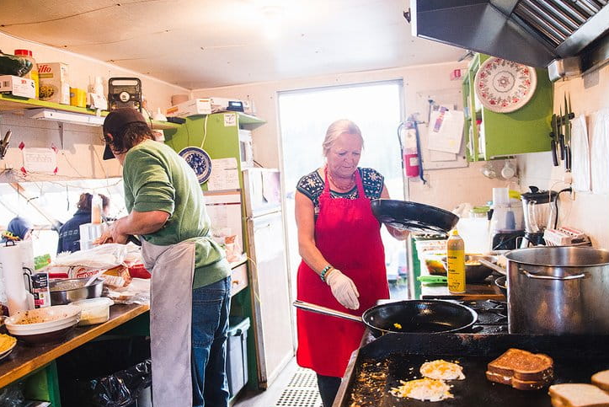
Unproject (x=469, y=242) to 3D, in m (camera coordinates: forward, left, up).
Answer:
(3.57, -1.24, -0.29)

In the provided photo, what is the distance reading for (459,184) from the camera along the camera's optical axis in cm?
427

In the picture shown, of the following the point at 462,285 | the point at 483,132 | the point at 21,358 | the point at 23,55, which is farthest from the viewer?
the point at 483,132

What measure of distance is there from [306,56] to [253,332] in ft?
7.32

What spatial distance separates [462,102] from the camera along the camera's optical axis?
4241mm

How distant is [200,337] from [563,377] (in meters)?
1.57

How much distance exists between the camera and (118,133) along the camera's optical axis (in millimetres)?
2274

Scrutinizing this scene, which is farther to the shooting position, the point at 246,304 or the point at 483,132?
the point at 246,304

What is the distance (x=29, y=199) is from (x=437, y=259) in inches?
94.2

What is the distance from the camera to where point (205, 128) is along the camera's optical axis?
3809mm

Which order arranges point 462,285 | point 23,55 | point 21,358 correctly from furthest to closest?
1. point 23,55
2. point 462,285
3. point 21,358

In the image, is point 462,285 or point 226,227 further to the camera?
point 226,227

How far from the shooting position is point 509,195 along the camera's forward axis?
10.8 ft

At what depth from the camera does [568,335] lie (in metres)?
1.29

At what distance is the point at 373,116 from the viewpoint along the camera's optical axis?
17.5ft

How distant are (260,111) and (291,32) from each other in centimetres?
153

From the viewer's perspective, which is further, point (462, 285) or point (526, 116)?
point (526, 116)

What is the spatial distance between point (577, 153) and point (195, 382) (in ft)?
6.65

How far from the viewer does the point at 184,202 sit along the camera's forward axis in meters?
2.28

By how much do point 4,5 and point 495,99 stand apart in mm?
2639

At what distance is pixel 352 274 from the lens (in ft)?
7.34

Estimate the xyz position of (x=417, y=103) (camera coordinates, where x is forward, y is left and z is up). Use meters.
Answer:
(4.34, -1.03, 0.91)

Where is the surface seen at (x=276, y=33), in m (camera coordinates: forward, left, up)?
(3.11, 0.18, 1.11)
